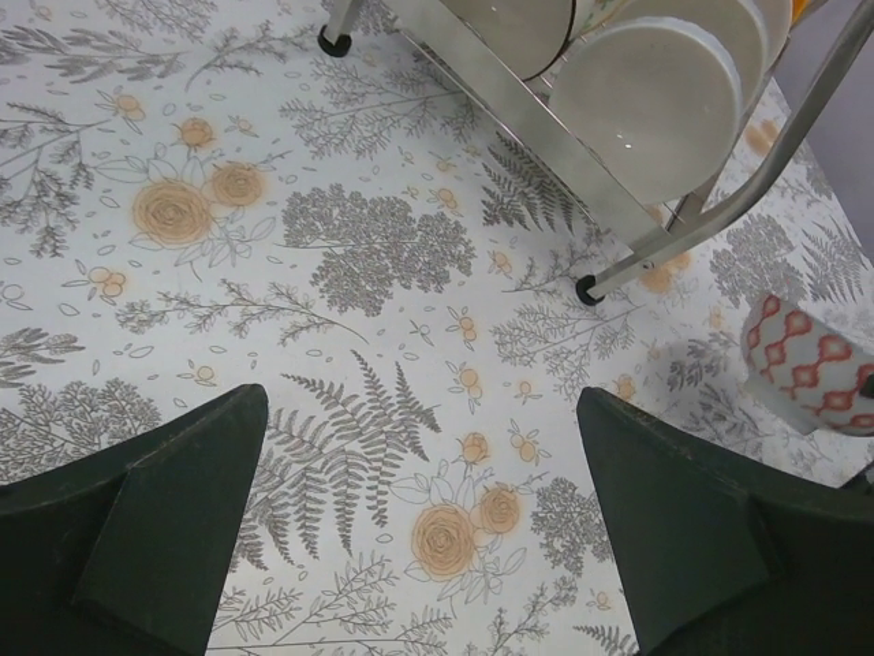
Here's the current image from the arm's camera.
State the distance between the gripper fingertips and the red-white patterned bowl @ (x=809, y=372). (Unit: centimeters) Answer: about 27.8 cm
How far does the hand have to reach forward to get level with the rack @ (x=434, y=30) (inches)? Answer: about 11.4 in
